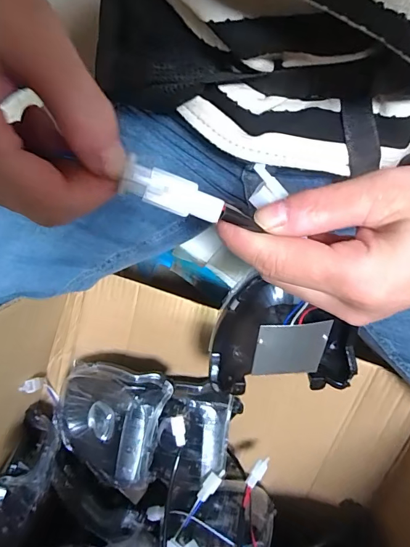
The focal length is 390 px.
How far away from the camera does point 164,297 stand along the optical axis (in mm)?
443

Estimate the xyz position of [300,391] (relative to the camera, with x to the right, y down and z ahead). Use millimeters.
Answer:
(109, 135, 444)

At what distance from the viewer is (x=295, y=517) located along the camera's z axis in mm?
465

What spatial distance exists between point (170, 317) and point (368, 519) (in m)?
0.30

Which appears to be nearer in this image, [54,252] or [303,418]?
[54,252]

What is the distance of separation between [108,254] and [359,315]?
27.2 cm

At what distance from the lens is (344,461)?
445mm

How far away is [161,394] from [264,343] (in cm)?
14.3

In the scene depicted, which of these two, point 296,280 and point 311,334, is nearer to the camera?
point 296,280

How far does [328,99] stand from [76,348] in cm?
38.2

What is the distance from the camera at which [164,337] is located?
1.506ft

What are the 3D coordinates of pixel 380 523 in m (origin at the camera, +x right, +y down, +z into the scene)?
(0.183, 0.261, 0.406)

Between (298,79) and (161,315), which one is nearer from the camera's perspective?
(298,79)

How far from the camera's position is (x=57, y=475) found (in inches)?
16.60

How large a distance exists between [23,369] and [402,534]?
0.43 meters

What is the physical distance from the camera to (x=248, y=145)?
11.36 inches

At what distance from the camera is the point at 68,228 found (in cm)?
35.1

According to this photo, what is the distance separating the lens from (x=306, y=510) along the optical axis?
18.20 inches

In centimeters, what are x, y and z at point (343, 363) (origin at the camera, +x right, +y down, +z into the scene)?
(13.1, 8.5, 36.8)

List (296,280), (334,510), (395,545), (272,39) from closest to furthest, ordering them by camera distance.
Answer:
(296,280)
(272,39)
(395,545)
(334,510)

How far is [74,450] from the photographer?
17.25 inches

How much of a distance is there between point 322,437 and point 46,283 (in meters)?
0.35

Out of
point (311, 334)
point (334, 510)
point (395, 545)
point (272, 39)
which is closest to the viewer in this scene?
point (272, 39)
